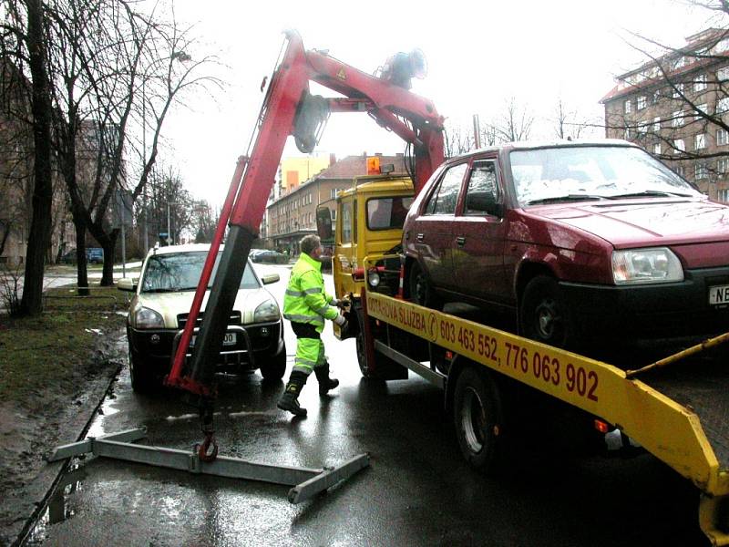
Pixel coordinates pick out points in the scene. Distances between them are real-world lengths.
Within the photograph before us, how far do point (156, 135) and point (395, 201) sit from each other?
11009 millimetres

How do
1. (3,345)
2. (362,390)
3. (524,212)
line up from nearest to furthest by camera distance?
1. (524,212)
2. (362,390)
3. (3,345)

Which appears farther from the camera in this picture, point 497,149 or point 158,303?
point 158,303

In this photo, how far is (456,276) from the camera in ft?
20.6

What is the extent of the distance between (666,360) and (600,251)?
882 mm

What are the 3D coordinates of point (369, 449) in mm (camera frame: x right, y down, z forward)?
(43, 1499, 6281)

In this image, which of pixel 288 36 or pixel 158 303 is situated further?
pixel 158 303

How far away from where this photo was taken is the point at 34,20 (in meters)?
9.42

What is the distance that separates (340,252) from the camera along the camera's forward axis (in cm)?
1180

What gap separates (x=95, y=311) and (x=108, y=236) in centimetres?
930

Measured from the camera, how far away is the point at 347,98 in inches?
364

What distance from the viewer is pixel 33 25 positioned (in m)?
9.55

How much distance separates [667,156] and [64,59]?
16.4 meters

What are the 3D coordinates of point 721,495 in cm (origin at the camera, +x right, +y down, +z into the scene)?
(143, 89, 297)

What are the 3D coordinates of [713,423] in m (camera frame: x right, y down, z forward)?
(1.54, 0.66, 3.26)

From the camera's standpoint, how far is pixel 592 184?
5.41 m

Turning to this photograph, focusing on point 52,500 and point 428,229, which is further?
point 428,229

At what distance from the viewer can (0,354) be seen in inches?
390

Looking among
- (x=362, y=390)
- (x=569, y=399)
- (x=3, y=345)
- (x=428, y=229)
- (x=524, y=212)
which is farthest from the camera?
(x=3, y=345)

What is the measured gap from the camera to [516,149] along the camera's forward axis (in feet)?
19.2

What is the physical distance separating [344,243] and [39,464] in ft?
21.1

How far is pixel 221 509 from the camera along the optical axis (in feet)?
16.3

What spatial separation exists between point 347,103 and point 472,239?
398cm
